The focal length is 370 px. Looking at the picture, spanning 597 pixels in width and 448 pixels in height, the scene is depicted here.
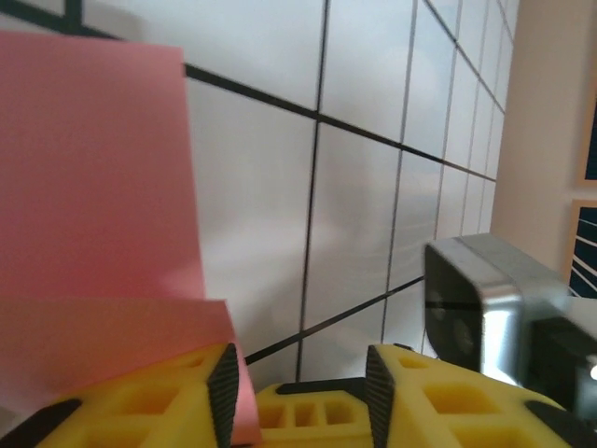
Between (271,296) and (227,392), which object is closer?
(227,392)

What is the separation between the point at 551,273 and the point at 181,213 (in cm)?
10.1

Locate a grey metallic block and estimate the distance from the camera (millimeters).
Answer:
[479,288], 93 millimeters

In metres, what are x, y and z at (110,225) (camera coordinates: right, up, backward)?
(-0.044, 0.000, -0.087)

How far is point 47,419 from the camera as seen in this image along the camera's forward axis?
0.06m

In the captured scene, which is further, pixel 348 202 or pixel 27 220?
pixel 348 202

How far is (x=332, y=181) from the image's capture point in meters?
0.18

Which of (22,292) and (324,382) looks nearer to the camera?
(22,292)

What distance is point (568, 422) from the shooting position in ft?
0.19

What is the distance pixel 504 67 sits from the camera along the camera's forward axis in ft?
1.64

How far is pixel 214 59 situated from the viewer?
114mm

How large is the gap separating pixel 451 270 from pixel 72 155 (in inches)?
4.03

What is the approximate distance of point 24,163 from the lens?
75 millimetres

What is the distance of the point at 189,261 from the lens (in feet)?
0.34

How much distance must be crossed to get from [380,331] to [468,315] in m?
0.16

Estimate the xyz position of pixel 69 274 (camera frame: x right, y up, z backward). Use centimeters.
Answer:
(-5.1, -1.1, -8.3)

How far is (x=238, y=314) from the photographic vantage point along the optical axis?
13.6 centimetres

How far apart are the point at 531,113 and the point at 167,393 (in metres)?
0.68
